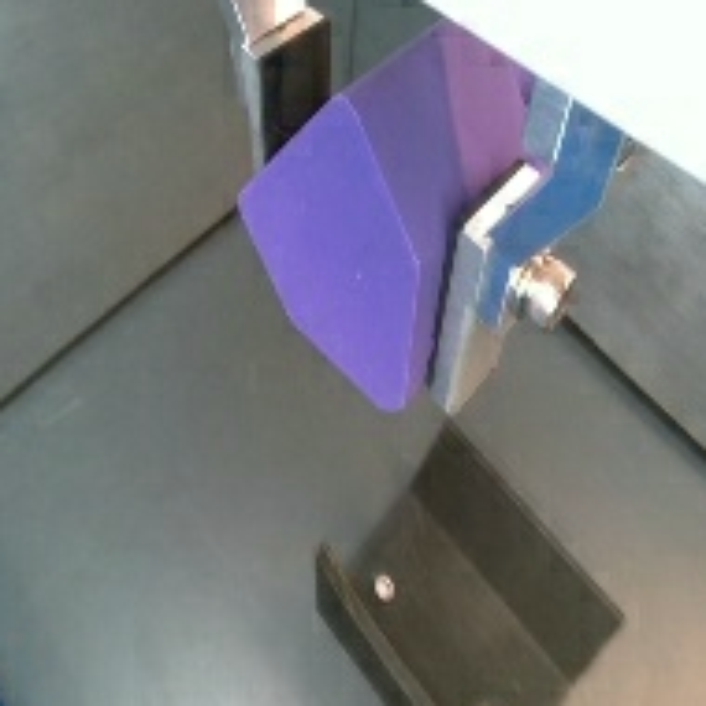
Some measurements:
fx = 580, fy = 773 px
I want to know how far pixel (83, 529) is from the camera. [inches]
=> 13.2
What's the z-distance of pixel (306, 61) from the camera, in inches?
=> 5.9
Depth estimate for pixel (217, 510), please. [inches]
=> 13.6
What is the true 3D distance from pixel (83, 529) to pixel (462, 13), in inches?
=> 13.0
